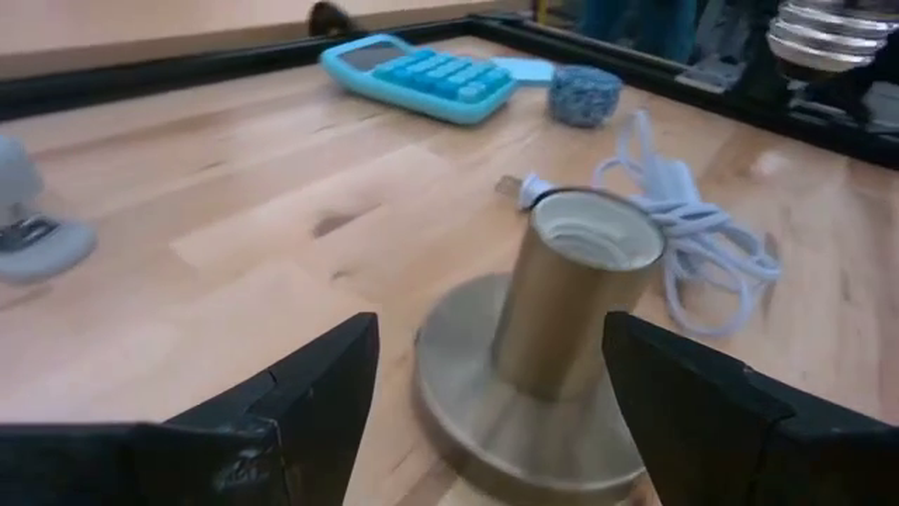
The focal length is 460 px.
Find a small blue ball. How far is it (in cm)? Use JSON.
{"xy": [582, 94], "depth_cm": 38.3}
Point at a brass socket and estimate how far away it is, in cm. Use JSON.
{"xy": [579, 288], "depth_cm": 12.9}
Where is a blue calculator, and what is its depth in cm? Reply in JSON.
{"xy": [415, 72], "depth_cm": 38.6}
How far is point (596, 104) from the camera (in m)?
0.385
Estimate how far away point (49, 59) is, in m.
0.350
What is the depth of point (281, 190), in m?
0.267
